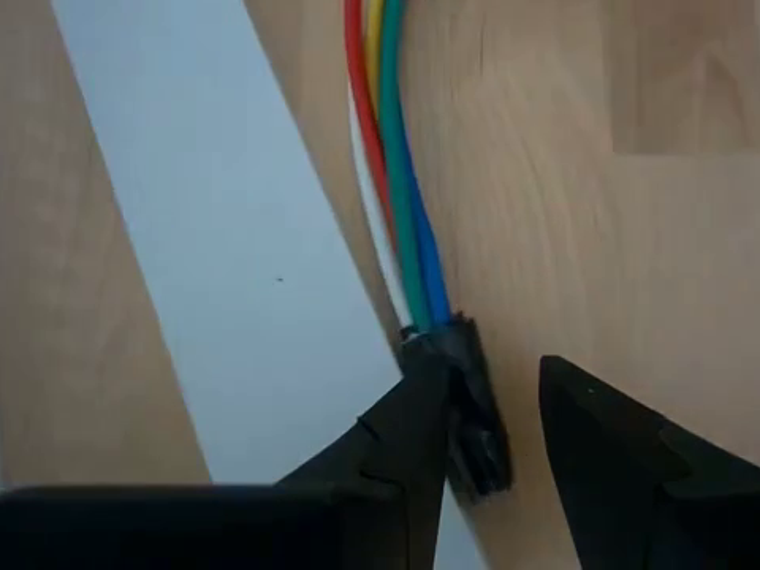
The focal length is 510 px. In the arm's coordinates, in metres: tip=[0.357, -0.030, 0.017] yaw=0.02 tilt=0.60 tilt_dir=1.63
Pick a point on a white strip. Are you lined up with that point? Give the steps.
White strip: at (285, 366)
Where the gripper would land if it went straight down: (498, 382)
Gap right in the picture ≈ -0.053 m
Gap up in the picture ≈ 0.005 m
Picture right, in the arm's axes = (cos(yaw), sin(yaw)) = (cos(0.02), sin(0.02)) = (1.000, 0.020)
Picture up, in the arm's axes = (-sin(yaw), cos(yaw)) = (-0.020, 1.000)
Move = gap right × picture right + gap up × picture up = -0.053 × (1.000, 0.020) + 0.005 × (-0.020, 1.000) = (-0.053, 0.004) m
New position = tip + move = (0.357, -0.030) + (-0.053, 0.004) = (0.304, -0.026) m
Distance to move = √((-0.053)² + 0.004²) = 0.053 m
Lined up (within 0.02 m)? 0.053 ≥ 0.02, so no
